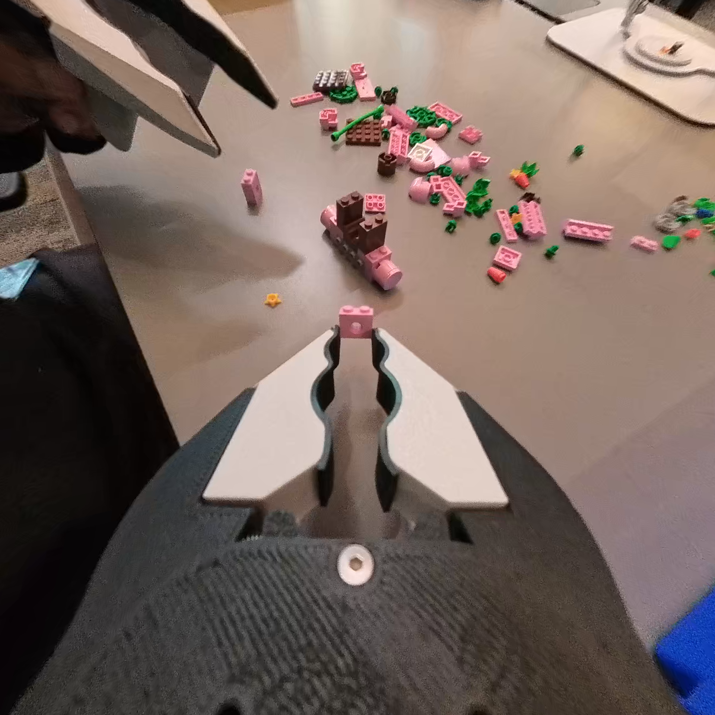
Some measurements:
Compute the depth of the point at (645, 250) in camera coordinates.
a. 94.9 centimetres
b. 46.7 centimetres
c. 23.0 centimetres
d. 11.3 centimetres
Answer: c. 23.0 centimetres
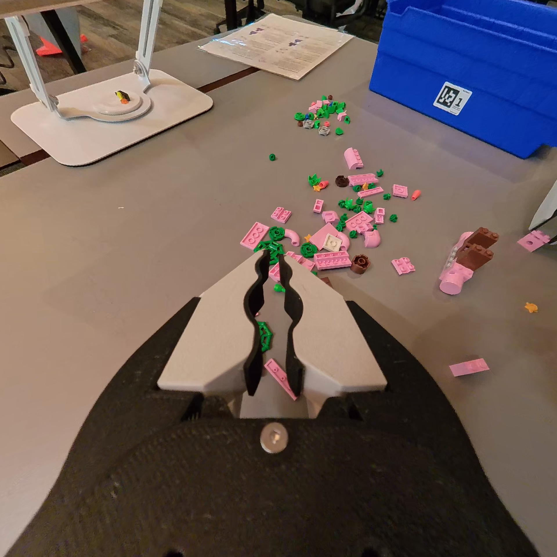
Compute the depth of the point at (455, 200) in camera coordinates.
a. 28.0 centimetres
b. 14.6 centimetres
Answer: a. 28.0 centimetres
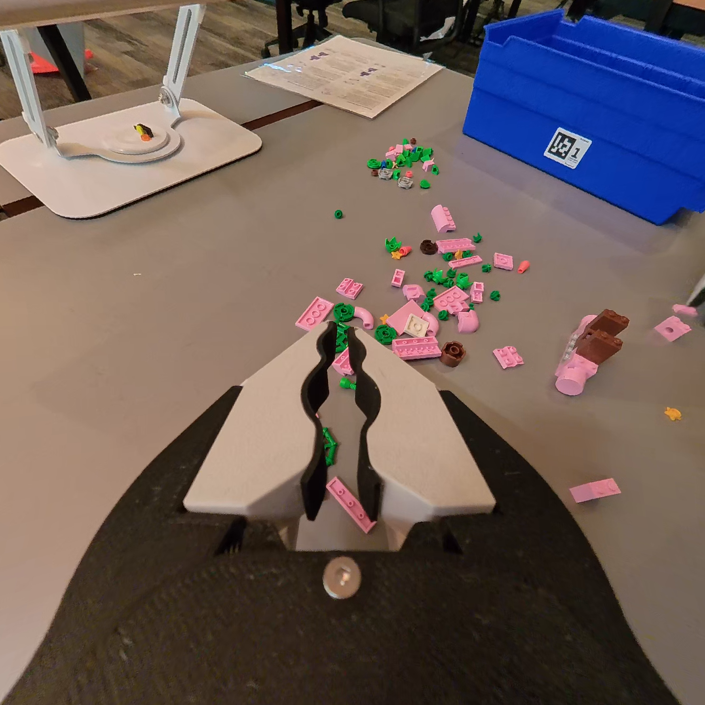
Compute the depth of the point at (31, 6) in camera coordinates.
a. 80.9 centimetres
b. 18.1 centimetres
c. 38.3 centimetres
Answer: b. 18.1 centimetres
